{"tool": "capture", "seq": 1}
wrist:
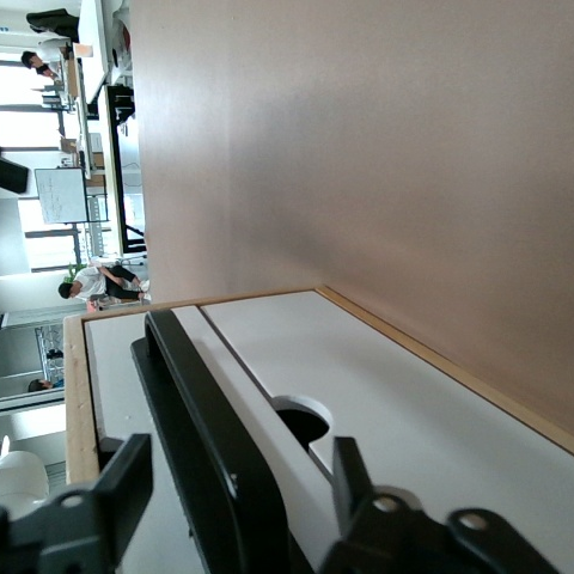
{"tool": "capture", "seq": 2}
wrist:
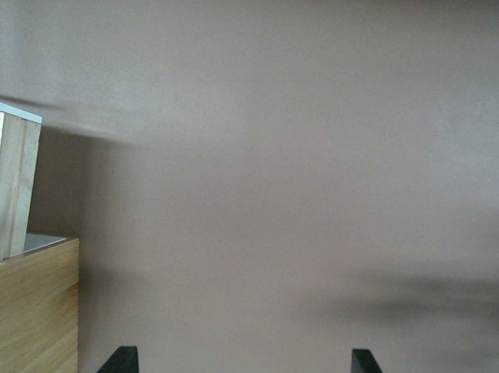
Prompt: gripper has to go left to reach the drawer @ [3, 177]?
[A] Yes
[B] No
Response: A

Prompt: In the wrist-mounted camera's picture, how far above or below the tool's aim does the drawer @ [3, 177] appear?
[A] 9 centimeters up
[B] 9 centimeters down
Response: A

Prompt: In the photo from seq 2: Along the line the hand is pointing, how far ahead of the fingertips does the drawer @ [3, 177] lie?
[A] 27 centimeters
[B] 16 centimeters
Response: A

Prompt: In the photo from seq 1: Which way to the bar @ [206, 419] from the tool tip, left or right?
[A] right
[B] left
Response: B

